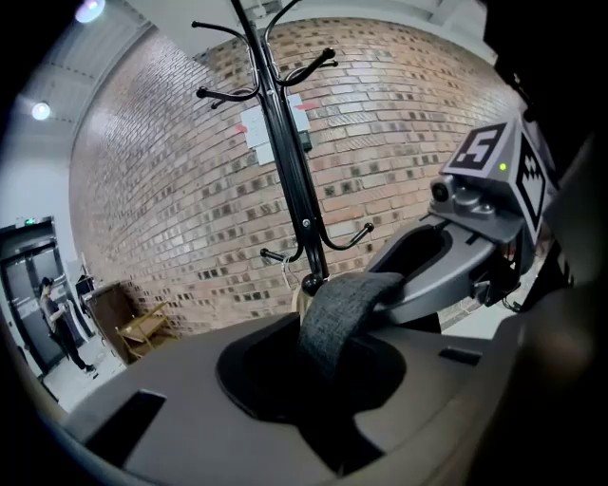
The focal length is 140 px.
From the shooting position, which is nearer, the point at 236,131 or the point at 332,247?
the point at 332,247

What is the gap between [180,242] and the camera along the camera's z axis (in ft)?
2.23

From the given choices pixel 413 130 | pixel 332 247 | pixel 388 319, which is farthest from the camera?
pixel 413 130

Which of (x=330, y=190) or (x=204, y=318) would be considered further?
(x=204, y=318)

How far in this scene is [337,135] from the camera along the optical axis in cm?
52.7

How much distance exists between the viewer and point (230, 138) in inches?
21.37

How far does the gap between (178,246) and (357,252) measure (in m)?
1.00

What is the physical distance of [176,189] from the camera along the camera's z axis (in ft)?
2.00

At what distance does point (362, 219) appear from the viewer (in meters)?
0.61

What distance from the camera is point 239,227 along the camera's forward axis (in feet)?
2.11

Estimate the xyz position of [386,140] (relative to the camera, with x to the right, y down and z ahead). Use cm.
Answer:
(36.2, -46.3, 51.6)

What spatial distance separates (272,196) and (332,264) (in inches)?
16.32

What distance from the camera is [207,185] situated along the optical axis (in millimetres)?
601

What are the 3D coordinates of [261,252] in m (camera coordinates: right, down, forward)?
(-0.102, 0.023, 0.323)

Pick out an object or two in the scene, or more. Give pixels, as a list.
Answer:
- strap (334, 312)

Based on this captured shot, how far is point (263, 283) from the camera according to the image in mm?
705

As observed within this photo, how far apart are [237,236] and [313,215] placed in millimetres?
541

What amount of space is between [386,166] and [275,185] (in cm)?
49.8
